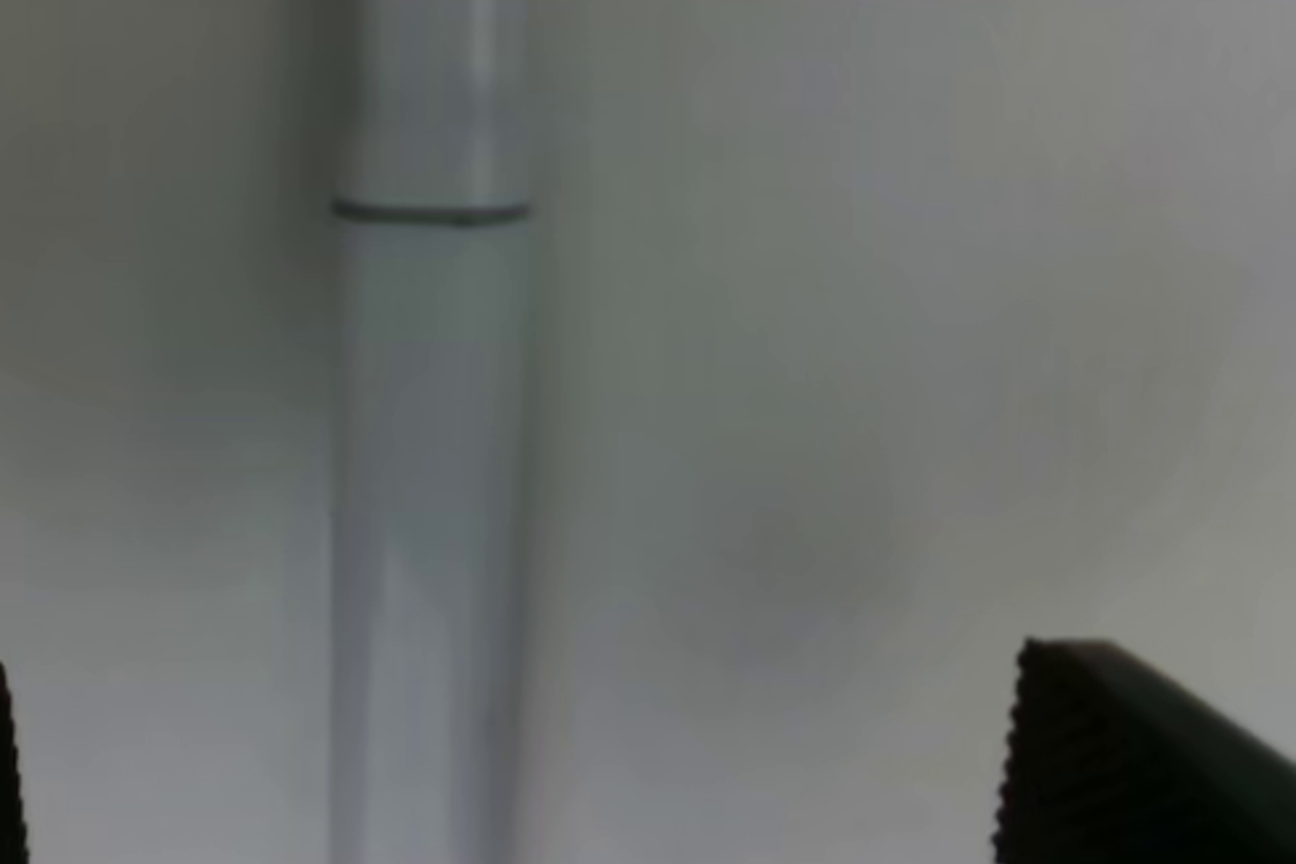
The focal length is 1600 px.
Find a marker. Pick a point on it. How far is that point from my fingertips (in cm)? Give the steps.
Where the fingertips would meet: pixel (506, 705), depth ≈ 12.4 cm
Marker: pixel (435, 200), depth ≈ 13.0 cm
Forward = object depth − fingertip depth = 13.0 − 12.4 = 0.6 cm
Right of the fingertips ≈ -0.6 cm
Down from the fingertips ≈ -3.9 cm
Straight-line distance = √(forward² + right² + down²) = √(0.6² + (-0.6)² + (-3.9)²) = 4.0 cm
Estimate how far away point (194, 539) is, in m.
0.142
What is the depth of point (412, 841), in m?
0.147
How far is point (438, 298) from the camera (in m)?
0.133
